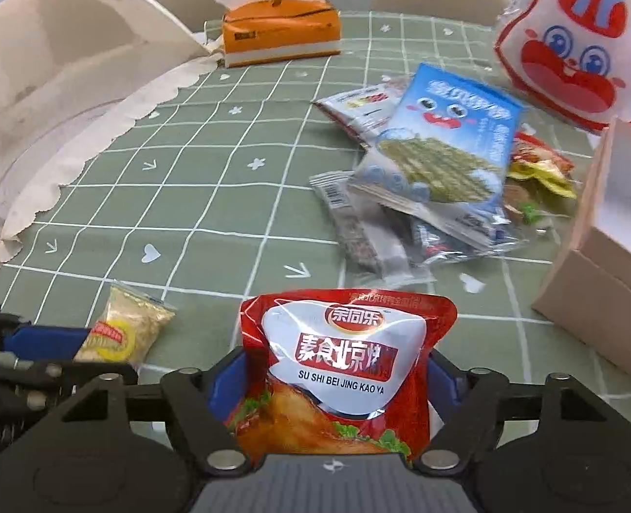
From this vantage point, how far off is the rabbit-face bag at 581,39? Round it. 26 centimeters
What's the length of the vector from the blue seaweed pack at 451,146 to the orange tissue box at 279,25? Round it. 32 centimeters
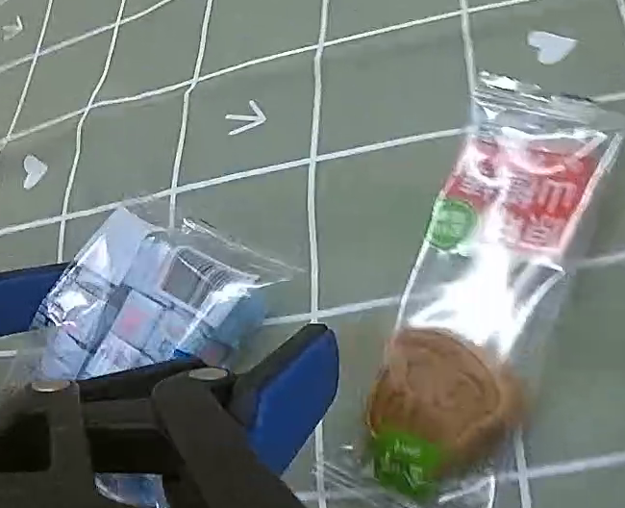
From this vantage point, how far off is the point at 371,162? Round it. 21 centimeters
What's the length of the vector from the lollipop packet at 484,289 to the point at 222,497? Round it. 11 centimeters
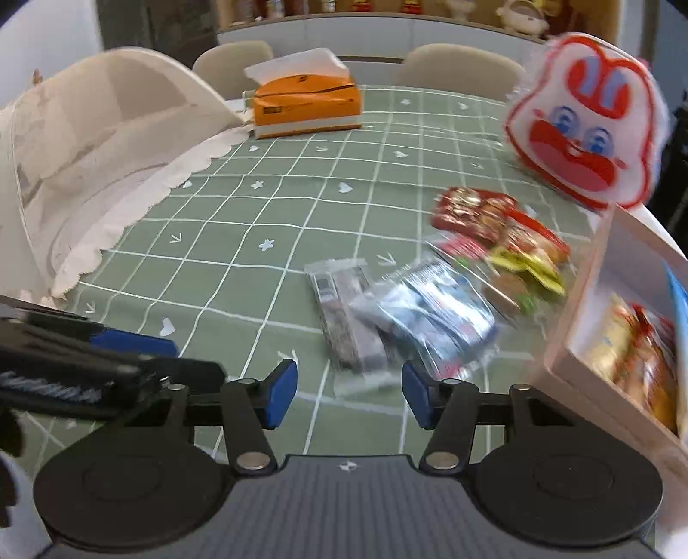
From this vantage point, how far off is the snack packets at 430,310? Round it. 20 centimeters
What's the length of the vector from the snack packets at 430,310 to the point at 215,33? Round it. 158 centimeters
